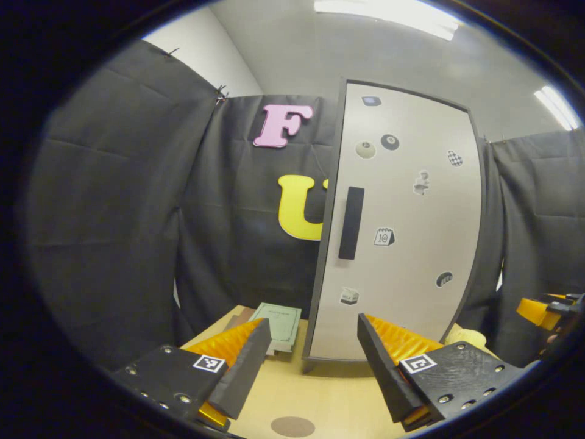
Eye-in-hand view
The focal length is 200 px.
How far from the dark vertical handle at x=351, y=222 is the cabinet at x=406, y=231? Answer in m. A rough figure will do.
0.12 m.
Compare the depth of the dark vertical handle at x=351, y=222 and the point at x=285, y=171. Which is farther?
The point at x=285, y=171.
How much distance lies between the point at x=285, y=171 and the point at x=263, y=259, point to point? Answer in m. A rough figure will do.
0.50 m.
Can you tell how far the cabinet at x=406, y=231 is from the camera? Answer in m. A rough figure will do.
0.35 m.
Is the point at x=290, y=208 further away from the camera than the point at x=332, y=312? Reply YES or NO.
YES.
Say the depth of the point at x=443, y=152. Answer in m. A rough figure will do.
0.32 m.
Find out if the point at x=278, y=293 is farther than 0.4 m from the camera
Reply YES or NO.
YES.
